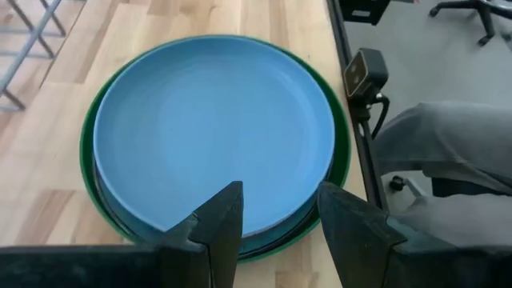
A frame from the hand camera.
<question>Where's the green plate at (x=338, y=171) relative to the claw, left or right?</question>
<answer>Easy: right.</answer>
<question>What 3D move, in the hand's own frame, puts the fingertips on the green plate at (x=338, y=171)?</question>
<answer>It's 6.3cm right, 4.7cm down and 11.9cm forward.</answer>
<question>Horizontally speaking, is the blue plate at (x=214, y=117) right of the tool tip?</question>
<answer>No.</answer>
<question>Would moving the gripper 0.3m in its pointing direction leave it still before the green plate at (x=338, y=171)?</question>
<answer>No.</answer>
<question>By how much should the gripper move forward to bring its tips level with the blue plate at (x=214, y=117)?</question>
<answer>Roughly 14.7cm.</answer>
